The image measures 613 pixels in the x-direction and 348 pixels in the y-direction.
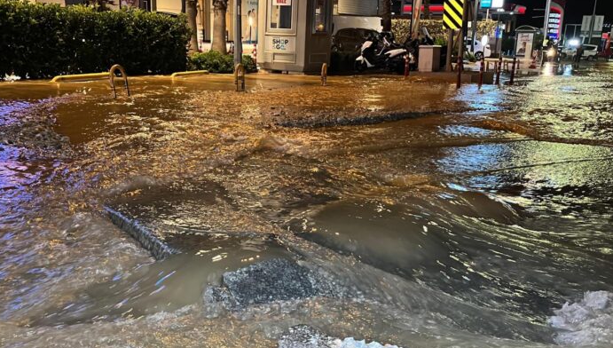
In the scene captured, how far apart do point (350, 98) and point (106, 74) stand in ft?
22.2

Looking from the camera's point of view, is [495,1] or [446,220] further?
[495,1]

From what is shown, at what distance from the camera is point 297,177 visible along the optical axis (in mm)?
6093

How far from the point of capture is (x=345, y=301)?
3.43 m

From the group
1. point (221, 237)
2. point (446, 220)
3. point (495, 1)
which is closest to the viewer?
point (221, 237)

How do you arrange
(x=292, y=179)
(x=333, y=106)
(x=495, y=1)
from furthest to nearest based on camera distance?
(x=495, y=1) > (x=333, y=106) > (x=292, y=179)

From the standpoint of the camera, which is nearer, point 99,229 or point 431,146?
point 99,229

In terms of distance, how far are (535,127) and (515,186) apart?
13.1 ft

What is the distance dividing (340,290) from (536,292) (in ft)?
4.64

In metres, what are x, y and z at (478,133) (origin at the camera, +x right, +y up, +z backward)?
(2.87, 0.67, -9.09)

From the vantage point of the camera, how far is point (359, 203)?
5.13m

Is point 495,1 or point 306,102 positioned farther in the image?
point 495,1

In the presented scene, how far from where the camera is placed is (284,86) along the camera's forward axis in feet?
48.9

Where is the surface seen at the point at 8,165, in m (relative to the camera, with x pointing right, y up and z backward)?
(-3.48, 0.10, -6.29)

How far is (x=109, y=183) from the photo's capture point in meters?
5.66

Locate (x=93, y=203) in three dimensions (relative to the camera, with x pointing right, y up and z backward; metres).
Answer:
(-2.00, -0.28, -5.07)

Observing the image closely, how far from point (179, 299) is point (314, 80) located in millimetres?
14296

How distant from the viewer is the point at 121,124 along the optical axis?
8.69 m

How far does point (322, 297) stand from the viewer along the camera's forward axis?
3.45m

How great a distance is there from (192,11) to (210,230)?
58.1 ft

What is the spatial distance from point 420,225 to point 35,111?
765 centimetres

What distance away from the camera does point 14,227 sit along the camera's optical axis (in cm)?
451

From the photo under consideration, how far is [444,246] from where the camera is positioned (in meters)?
4.43
